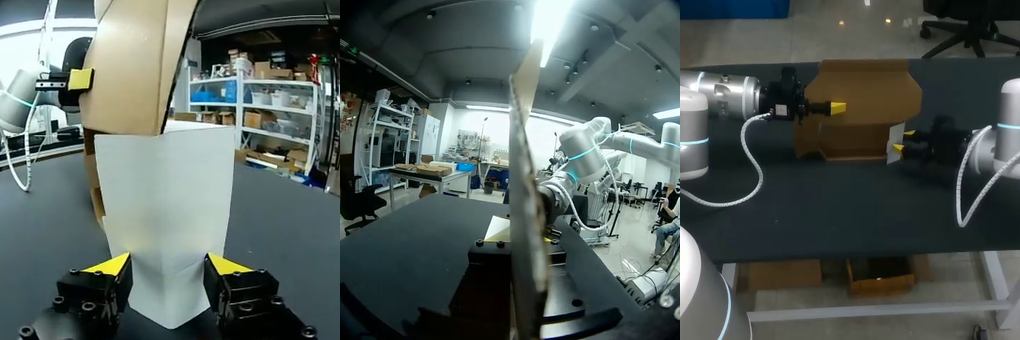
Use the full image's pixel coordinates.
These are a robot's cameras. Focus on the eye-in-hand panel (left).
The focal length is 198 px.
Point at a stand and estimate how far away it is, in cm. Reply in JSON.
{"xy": [164, 214], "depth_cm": 8.5}
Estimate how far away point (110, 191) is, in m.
0.103
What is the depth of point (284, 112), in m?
2.208
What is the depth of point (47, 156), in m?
1.167
